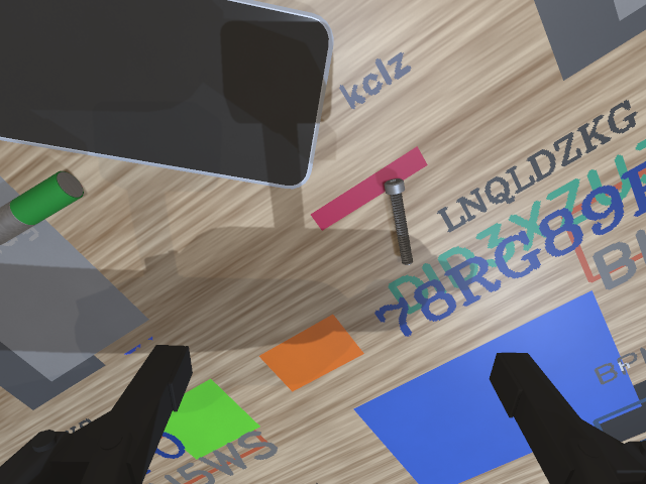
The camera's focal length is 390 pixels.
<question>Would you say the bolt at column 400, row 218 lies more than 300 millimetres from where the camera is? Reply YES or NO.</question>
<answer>NO</answer>
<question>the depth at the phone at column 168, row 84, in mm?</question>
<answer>160 millimetres</answer>
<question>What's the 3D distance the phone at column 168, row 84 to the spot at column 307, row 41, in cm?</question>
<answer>6.0 centimetres</answer>
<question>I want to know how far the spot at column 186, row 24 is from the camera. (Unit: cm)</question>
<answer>15.2 centimetres</answer>
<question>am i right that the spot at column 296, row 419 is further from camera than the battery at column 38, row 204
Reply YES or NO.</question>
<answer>YES</answer>
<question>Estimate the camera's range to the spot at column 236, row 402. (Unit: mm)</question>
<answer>245 millimetres</answer>
